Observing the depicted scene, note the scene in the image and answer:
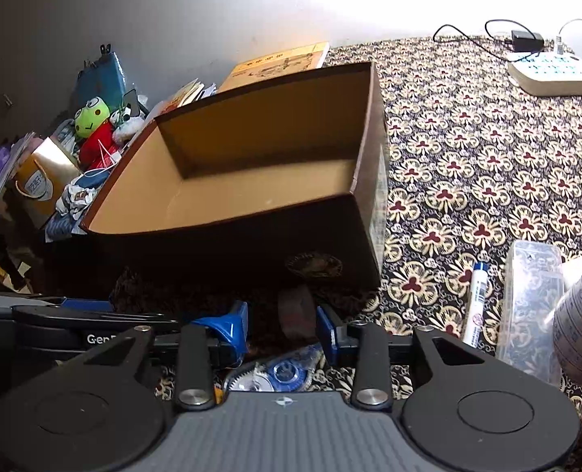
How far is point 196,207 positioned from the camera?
395 mm

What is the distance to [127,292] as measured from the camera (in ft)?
1.162

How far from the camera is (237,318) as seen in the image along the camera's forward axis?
4.33 inches

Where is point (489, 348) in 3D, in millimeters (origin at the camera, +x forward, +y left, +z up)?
(179, -148, -83)

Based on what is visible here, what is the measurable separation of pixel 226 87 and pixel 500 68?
0.571 m

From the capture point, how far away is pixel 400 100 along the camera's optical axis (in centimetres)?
38.8

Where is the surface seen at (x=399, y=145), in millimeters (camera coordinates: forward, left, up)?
(335, -129, 108)

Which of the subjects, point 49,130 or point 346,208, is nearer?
point 346,208

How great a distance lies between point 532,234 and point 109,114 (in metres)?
0.980

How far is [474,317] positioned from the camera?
187mm

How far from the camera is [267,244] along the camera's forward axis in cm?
20.4

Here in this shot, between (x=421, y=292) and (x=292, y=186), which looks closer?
(x=421, y=292)

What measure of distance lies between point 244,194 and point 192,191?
99 millimetres

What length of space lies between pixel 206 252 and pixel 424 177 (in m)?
0.228

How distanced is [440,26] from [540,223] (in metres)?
0.508

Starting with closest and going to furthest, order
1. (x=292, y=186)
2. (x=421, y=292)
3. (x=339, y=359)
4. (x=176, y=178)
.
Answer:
(x=339, y=359), (x=421, y=292), (x=292, y=186), (x=176, y=178)

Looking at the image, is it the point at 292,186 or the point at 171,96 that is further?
the point at 171,96

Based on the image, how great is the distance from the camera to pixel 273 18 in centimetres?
56.8

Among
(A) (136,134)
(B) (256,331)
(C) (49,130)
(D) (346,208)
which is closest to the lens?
(D) (346,208)

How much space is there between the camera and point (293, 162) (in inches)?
14.75

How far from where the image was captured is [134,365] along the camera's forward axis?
0.063m

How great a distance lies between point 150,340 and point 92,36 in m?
1.046

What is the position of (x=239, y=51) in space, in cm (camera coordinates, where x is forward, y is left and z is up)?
(65.6, 12.9, 46.6)
